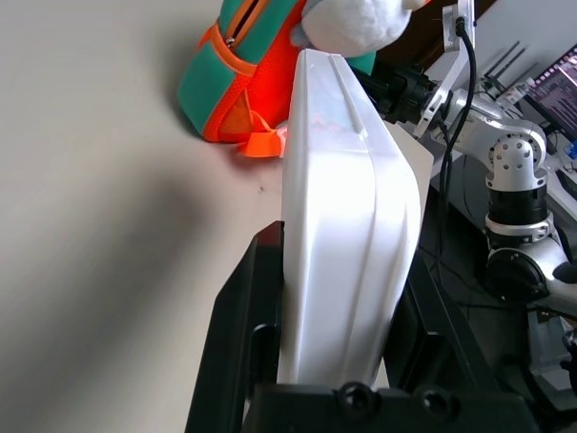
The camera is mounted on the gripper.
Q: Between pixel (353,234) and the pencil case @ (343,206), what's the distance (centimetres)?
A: 0.6 cm
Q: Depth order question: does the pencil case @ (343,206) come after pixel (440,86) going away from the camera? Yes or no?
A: no
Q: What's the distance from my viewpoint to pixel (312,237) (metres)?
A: 0.081 m
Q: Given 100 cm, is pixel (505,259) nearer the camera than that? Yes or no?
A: yes
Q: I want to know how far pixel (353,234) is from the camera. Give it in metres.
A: 0.081 m
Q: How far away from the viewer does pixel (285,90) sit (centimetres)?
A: 38.8 cm
